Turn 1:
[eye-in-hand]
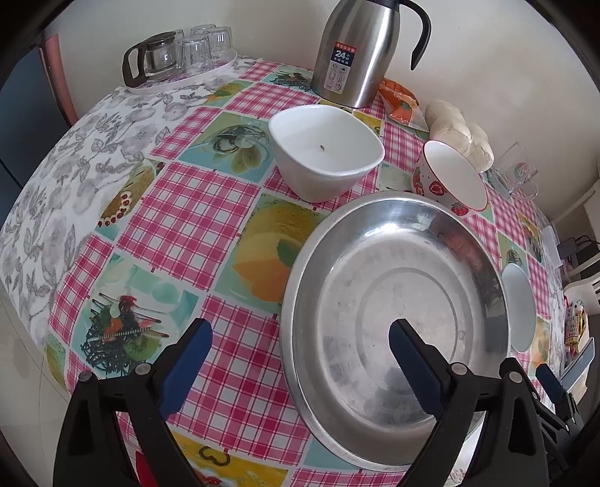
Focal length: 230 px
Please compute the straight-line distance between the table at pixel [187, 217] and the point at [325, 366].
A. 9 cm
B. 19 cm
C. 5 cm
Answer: B
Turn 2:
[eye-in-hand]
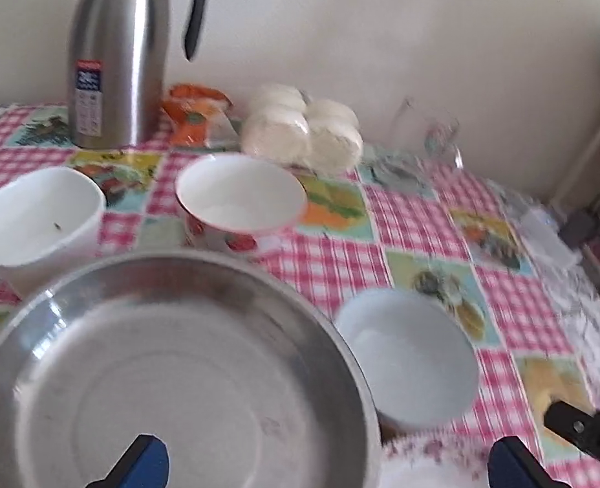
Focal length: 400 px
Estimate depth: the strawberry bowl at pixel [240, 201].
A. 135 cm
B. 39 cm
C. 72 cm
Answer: B
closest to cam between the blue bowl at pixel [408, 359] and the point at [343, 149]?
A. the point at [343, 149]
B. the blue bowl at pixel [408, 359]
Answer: B
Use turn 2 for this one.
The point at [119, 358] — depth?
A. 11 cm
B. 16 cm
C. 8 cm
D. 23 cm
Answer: D
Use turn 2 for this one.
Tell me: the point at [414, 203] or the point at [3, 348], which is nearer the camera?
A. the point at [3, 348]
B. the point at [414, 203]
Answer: A
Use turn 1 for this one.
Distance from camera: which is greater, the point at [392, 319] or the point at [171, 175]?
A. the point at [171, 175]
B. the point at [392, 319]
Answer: A
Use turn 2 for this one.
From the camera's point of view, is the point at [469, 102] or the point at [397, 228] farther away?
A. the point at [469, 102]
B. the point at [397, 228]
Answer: A
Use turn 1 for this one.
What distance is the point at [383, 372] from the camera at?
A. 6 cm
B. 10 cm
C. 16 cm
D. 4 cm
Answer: C
